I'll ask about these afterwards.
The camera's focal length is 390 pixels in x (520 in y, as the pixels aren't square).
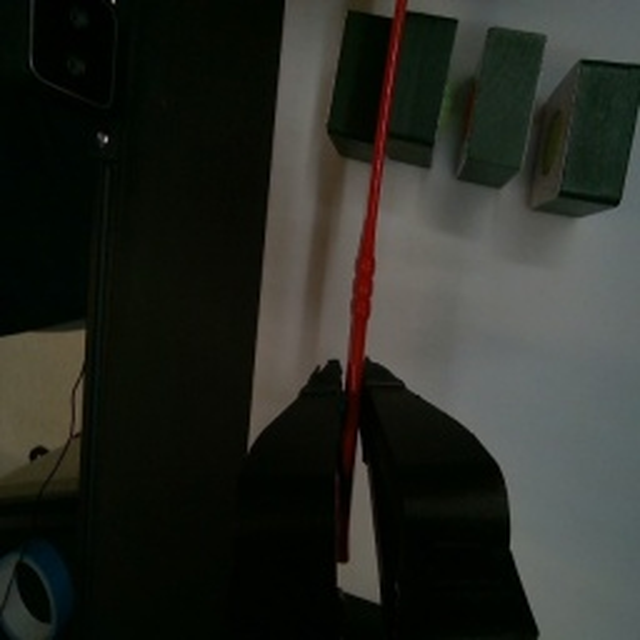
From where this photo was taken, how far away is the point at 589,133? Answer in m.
0.131 meters
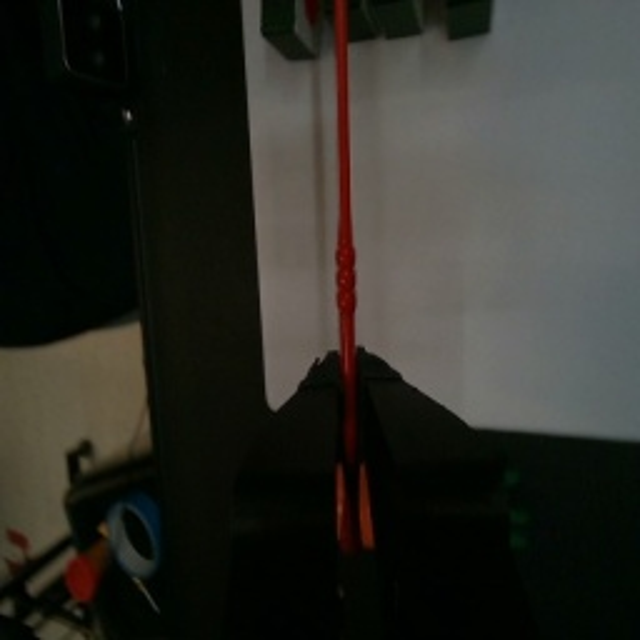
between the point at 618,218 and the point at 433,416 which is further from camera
the point at 618,218
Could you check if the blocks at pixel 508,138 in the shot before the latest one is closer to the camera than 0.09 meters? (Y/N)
N
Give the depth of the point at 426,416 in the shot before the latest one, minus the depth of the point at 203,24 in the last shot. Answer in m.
-0.181 meters
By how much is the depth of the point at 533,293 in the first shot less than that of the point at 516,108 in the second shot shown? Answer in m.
0.028 meters
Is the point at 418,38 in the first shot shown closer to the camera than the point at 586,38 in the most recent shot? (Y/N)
Y
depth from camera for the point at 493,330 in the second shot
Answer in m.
0.221 meters
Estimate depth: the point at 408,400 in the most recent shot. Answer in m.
0.097 meters
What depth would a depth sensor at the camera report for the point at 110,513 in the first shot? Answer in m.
0.232 meters
